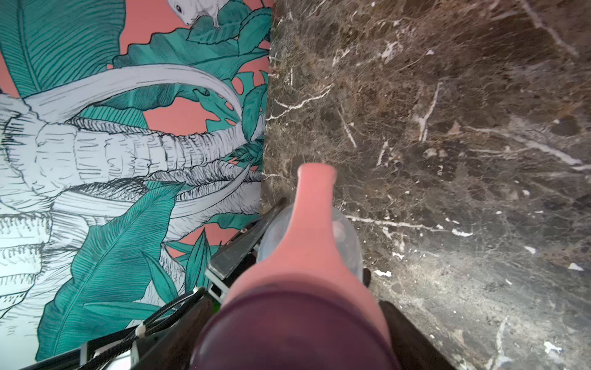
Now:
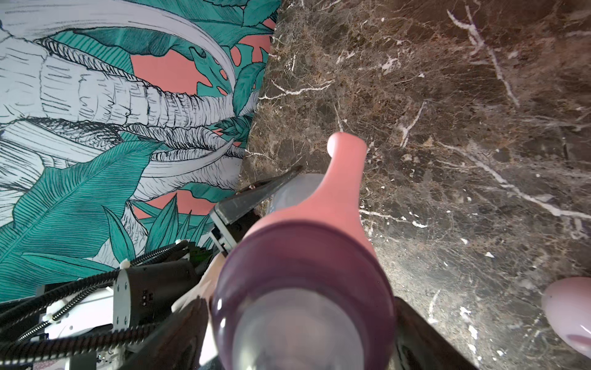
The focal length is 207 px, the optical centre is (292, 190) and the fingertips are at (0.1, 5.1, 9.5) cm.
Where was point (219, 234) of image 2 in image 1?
[218, 290]
